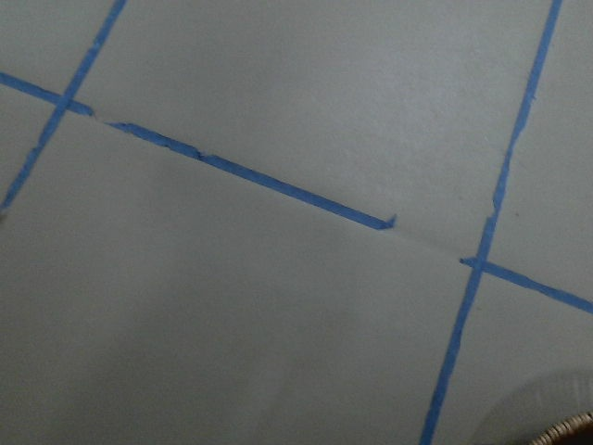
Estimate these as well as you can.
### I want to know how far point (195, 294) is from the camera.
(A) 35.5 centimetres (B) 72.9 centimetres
(A)

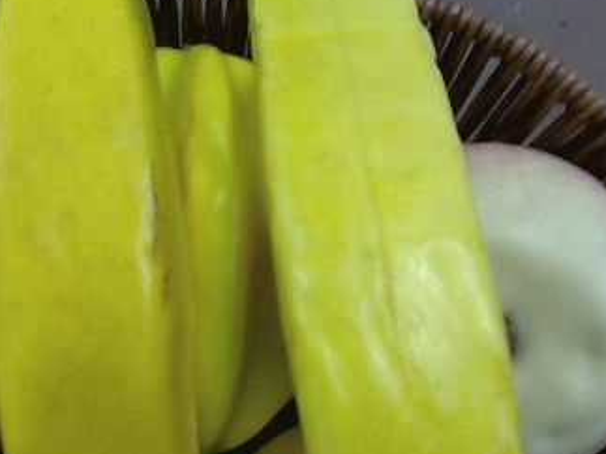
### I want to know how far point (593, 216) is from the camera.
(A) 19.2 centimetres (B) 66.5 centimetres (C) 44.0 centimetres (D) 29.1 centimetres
(A)

